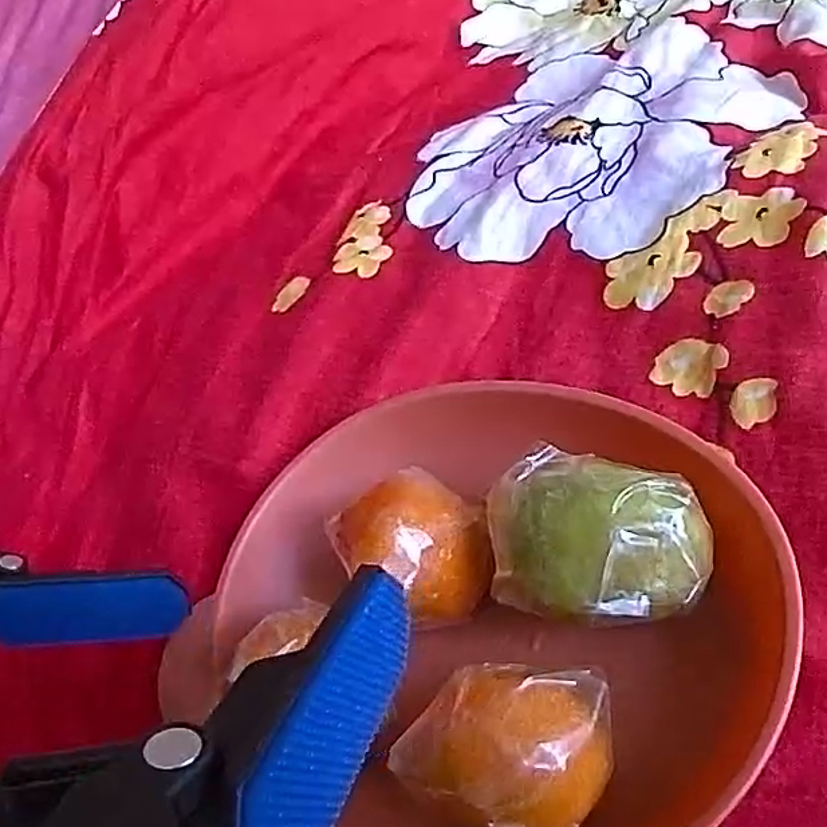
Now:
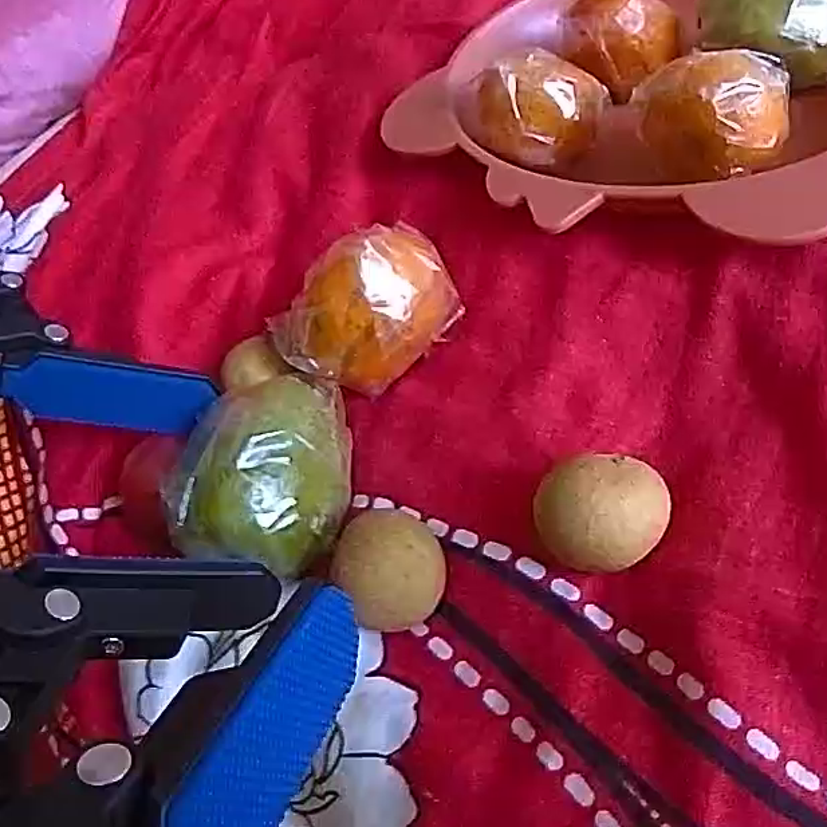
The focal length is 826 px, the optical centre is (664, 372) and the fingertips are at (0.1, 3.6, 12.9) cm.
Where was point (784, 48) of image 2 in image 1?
[599, 629]
